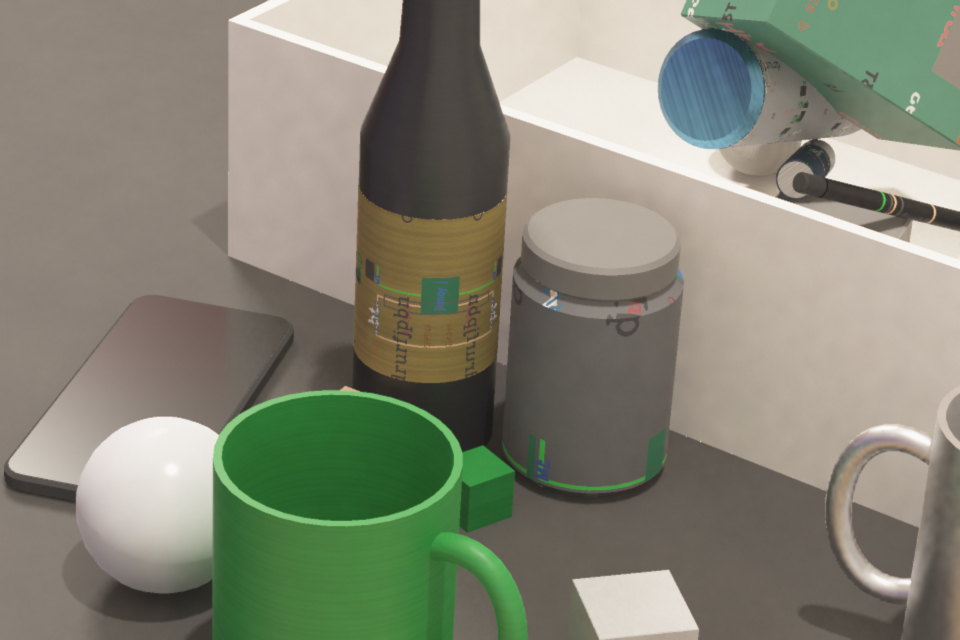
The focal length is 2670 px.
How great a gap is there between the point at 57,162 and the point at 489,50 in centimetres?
23.0

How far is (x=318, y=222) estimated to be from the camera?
3.971 feet

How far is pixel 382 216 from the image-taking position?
1.05m

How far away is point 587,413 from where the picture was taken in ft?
3.49

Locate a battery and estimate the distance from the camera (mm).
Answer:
(806, 161), 1194 mm

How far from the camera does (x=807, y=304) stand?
42.19 inches

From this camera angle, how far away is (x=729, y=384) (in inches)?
43.72

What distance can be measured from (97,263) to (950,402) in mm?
452

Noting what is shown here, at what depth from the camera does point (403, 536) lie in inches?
35.18

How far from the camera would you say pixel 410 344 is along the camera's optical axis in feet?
3.53

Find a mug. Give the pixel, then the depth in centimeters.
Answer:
[936,527], 95.0 centimeters

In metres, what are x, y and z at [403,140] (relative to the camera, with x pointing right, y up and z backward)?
(-0.030, 0.070, -1.037)

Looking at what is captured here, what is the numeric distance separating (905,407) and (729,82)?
179 millimetres

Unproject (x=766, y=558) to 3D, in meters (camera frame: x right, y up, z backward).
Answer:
(0.114, -0.095, -1.059)

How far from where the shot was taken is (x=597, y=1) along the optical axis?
144.0 centimetres

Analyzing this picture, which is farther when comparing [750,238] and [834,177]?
[834,177]

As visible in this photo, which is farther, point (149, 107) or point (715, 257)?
point (149, 107)

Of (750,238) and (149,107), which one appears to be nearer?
(750,238)

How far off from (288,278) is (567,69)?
278 mm
